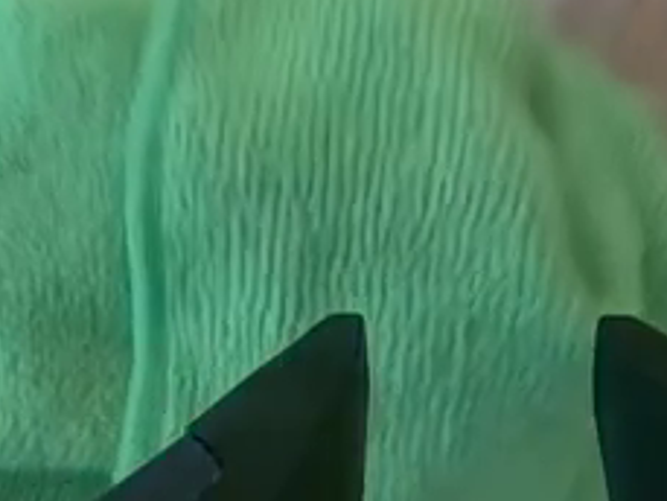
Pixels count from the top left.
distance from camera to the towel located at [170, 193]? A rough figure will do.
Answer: 131 mm
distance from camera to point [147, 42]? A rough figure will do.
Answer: 137 mm
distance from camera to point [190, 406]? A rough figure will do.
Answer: 137 mm
